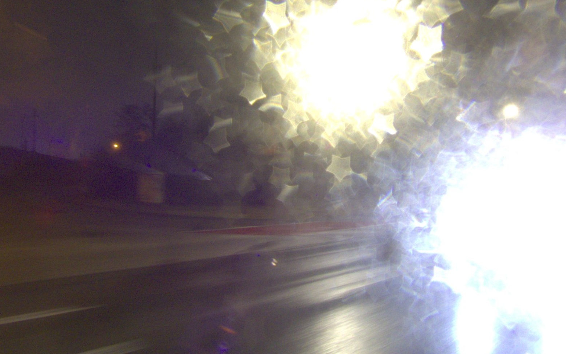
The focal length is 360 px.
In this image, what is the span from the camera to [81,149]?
2561 centimetres

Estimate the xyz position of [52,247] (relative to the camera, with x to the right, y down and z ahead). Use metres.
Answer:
(-5.42, 1.60, 8.50)

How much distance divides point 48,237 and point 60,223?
322 centimetres

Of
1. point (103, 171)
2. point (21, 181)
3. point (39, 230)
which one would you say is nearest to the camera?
point (39, 230)

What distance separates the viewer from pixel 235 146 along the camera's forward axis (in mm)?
23678

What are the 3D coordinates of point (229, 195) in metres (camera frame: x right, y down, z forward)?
(-3.87, 1.32, 26.24)

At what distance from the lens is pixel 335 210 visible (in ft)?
70.8

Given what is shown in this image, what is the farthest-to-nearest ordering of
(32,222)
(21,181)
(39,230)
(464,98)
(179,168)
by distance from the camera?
1. (21,181)
2. (179,168)
3. (464,98)
4. (32,222)
5. (39,230)

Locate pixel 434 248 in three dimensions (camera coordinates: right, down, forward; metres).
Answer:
(3.86, 1.74, 9.04)

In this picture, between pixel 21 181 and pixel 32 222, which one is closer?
pixel 32 222

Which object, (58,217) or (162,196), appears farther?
(162,196)

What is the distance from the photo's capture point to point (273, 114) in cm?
4014

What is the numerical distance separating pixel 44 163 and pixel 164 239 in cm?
7049

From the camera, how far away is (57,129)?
81.4ft

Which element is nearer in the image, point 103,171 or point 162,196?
point 162,196

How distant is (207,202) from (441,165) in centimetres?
3727

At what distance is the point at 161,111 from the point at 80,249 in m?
36.5

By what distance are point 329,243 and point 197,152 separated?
16.7m

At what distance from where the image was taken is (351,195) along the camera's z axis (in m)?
32.2

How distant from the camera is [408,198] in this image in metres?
33.1

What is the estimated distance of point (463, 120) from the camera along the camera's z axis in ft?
74.3

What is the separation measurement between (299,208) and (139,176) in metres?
12.2

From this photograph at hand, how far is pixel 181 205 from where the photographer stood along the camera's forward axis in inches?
895
